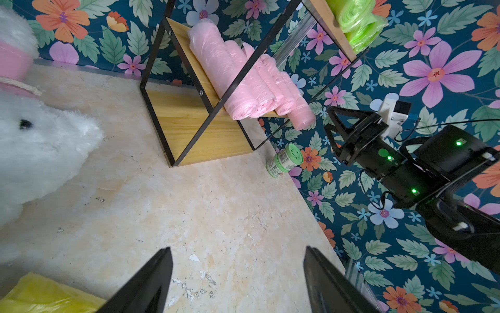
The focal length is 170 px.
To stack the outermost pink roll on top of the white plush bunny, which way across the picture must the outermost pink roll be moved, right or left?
left

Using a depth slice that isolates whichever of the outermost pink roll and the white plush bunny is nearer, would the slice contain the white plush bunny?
yes

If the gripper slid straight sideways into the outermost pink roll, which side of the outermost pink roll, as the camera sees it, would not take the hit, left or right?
right

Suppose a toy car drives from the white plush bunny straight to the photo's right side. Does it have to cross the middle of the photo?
yes

